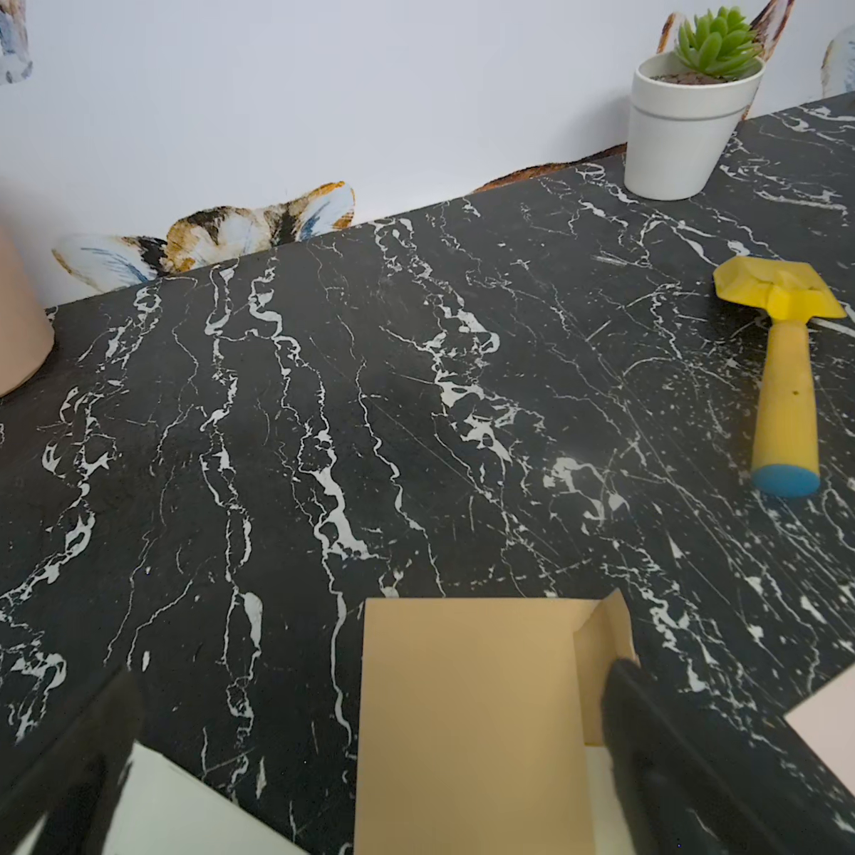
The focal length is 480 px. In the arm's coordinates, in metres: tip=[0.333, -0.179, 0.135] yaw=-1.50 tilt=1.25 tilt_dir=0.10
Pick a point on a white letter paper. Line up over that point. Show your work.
White letter paper: at (183, 815)
Going straight down, the gripper lands at: (405, 796)
Gap right in the picture: about -0.087 m
Gap up in the picture: about -0.004 m
Picture right, in the arm's axes = (cos(yaw), sin(yaw)) = (cos(-1.50), sin(-1.50)) = (0.071, -0.997)
Picture up, in the arm's axes = (-sin(yaw), cos(yaw)) = (0.997, 0.071)
Move = gap right * picture right + gap up * picture up = -0.087 * (0.071, -0.997) + (-0.004) * (0.997, 0.071) = (-0.010, 0.086) m
New position = tip + move = (0.333, -0.179) + (-0.010, 0.086) = (0.323, -0.093) m
Length of the move = sqrt((-0.010)^2 + 0.086^2) = 0.087 m
Lined up already (within 0.02 m)? 0.087 >= 0.02, so no
